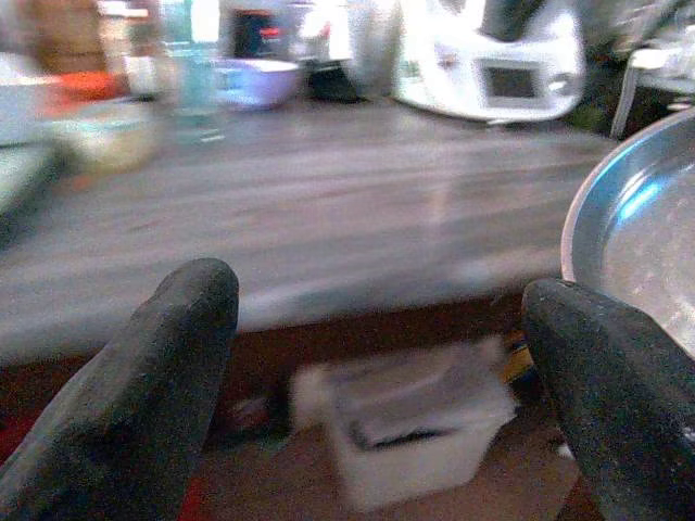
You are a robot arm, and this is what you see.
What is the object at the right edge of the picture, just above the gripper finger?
It is a round, shiny silver metal object that looks like a bowl or pan.
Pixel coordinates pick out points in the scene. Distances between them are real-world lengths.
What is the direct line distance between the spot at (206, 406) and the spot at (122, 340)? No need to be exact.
approx. 24mm
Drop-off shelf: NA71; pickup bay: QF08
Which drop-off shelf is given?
The drop-off shelf is NA71.
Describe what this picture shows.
Two dark gripper fingers reach toward a cluttered grey countertop, with various items on top and a white container on the floor below.
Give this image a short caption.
A gripper's view of a messy counter and the space beneath it.
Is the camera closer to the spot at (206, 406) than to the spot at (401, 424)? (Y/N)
Y
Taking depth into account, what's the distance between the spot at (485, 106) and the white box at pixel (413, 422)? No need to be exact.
approx. 523mm
